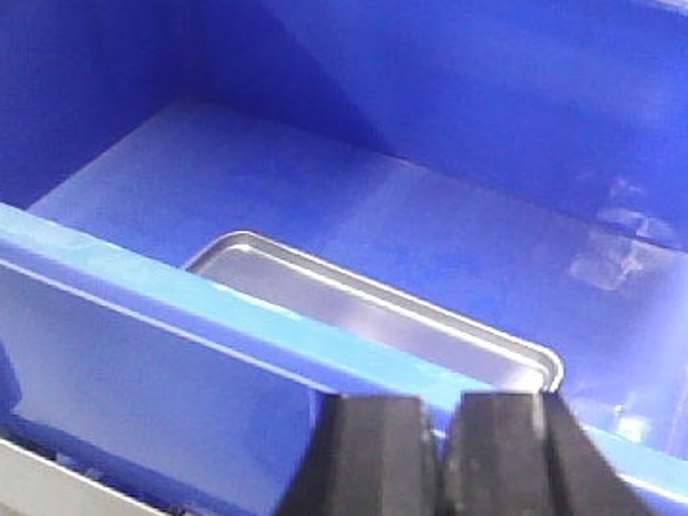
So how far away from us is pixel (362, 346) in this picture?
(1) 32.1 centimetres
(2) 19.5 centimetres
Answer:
(1)
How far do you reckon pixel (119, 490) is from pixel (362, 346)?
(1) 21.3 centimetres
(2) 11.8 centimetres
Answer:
(1)
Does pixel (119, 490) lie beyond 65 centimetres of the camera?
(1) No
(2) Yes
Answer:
(1)
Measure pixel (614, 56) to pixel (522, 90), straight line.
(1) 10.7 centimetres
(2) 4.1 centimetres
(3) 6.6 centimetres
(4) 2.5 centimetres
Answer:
(3)
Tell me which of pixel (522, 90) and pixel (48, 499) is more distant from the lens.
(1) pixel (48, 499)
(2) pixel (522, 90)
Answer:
(2)
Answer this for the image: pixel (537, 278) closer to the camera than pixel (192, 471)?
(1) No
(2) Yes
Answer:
(1)
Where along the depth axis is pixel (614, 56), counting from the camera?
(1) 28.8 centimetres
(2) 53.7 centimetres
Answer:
(2)
